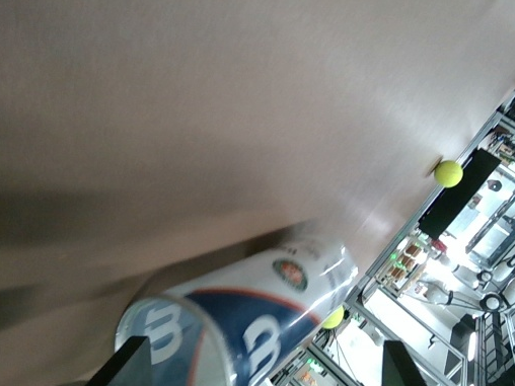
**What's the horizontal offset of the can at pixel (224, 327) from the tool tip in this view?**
Probably 2 cm left.

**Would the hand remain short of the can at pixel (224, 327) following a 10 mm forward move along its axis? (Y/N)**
Y

